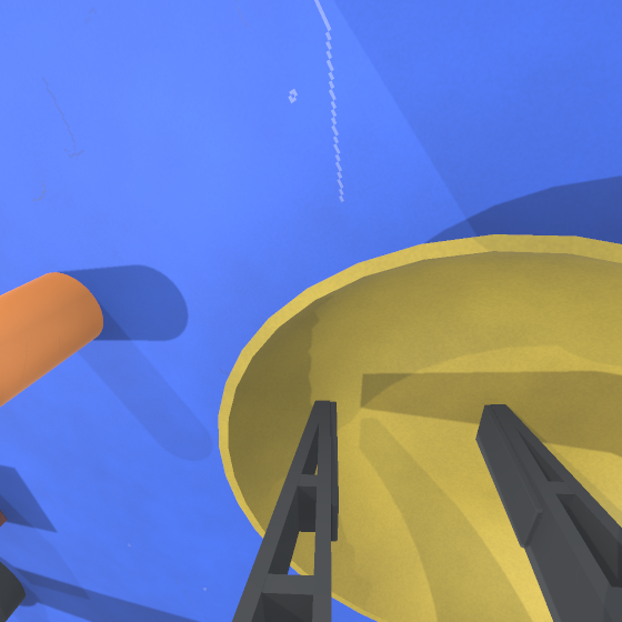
Q1. Checking: how far is the bowl seen at <427, 411> from the surface at <219, 497>?
A1. 11.1 centimetres

Q2. What's the depth of the bowl seen at <427, 411> in this frame?
A2. 12.4 centimetres

Q3. Distance of the surface at <293, 407> relative to the cylinder seen at <43, 329>?
A3. 8.2 centimetres

Q4. Farther one, the surface at <554, 101> or the cylinder seen at <43, 329>?
A4. the cylinder seen at <43, 329>

